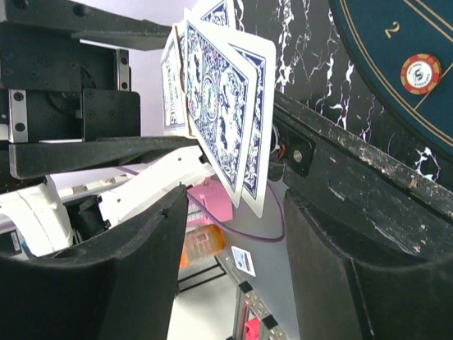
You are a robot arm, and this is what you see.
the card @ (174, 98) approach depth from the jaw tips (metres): 0.088
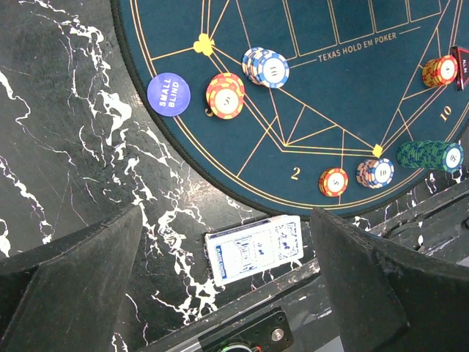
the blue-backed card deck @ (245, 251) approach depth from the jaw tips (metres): 0.084
